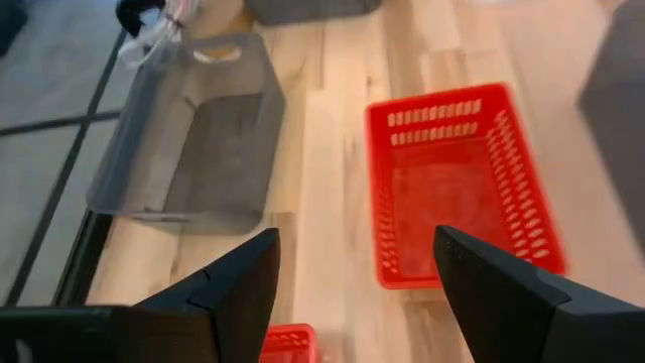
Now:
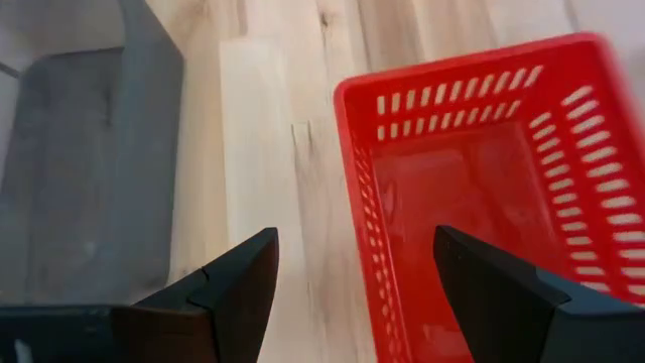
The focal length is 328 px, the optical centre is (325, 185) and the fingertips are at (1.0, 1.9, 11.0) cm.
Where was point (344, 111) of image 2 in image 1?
[369, 123]
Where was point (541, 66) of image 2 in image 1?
[480, 99]
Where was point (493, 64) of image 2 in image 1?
[453, 97]
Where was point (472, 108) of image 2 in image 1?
[447, 125]
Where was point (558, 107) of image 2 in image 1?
[495, 126]
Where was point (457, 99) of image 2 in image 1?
[436, 118]
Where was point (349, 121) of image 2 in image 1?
[372, 130]
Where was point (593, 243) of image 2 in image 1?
[519, 224]
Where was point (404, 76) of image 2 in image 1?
[403, 102]
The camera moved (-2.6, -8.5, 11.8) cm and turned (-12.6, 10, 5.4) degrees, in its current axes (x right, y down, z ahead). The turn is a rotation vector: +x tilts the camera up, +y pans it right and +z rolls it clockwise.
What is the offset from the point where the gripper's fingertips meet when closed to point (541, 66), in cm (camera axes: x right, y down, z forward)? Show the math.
In image 1: (480, 99)
Lens distortion: small
Corrected for the turn = (480, 99) rotated by (12.6, -10, -5.4) degrees = (413, 12)
Disparity in x = 413 - 541 = -128 px
Pixels from centre = 413 - 325 = 88 px
Depth = (focal length × move right - pixels from centre × move ahead) / disparity = (328 × (-2.6) - 88 × 11.8) / (-128) = (-852.8 - 1038.4) / (-128) = -1891.2 / (-128) = 14.8 cm
Right of the camera ≈ 9.9 cm
Down from the camera ≈ -5.5 cm
Offset = (right, down, depth) - fingertips = (9.9, -5.5, 14.8) - (1.0, 1.9, 11.0) = (8.9, -7.4, 3.8) cm
Between the fingers? no
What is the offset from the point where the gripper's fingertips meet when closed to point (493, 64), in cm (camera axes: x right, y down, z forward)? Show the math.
In image 1: (453, 97)
Lens distortion: small
Corrected for the turn = (453, 97) rotated by (12.6, -10, -5.4) degrees = (386, 10)
Disparity in x = 386 - 493 = -107 px
Pixels from centre = 386 - 325 = 61 px
Depth = (focal length × move right - pixels from centre × move ahead) / disparity = (328 × (-2.6) - 61 × 11.8) / (-107) = (-852.8 - 719.8) / (-107) = -1572.6 / (-107) = 14.7 cm
Right of the camera = (x - centre x) × depth / focal length = (493 - 325) × 14.7 / 328 = 7.5 cm
Down from the camera = (y - centre y) × depth / focal length = (64 - 185) × 14.7 / 328 = -5.4 cm
Offset = (right, down, depth) - fingertips = (7.5, -5.4, 14.7) - (1.0, 1.9, 11.0) = (6.5, -7.3, 3.7) cm
Between the fingers? no
